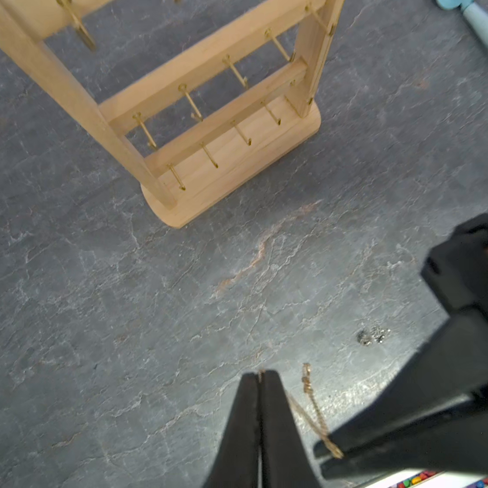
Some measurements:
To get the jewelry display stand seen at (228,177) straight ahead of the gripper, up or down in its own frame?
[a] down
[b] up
[a]
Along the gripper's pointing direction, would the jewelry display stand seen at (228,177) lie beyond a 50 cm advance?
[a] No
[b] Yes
[a]
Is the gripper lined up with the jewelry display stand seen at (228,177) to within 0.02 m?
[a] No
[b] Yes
[a]
